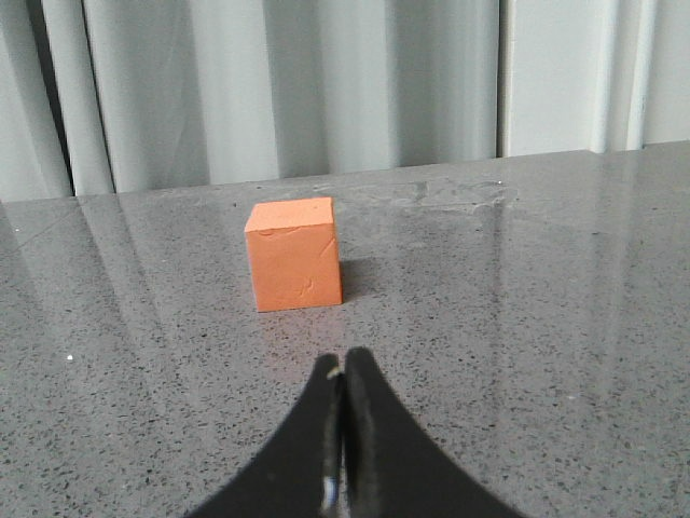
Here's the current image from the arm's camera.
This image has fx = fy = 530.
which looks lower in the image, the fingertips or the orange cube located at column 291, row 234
The fingertips.
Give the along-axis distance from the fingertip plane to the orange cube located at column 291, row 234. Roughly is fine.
24 centimetres forward.
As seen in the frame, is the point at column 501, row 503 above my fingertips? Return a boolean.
False.
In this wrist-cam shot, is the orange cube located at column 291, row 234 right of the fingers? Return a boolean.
False
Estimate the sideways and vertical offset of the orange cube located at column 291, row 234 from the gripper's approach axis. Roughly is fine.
4 centimetres left / 5 centimetres down.
